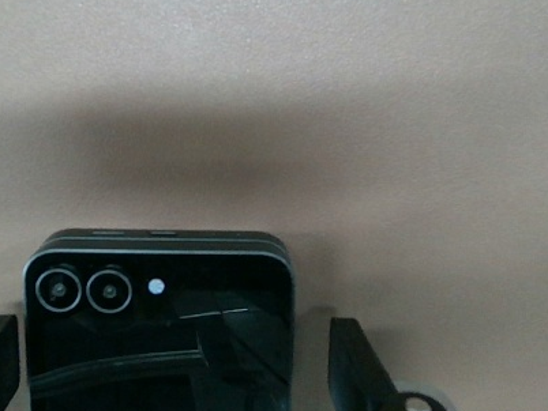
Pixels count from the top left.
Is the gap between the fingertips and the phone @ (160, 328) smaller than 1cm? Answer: No
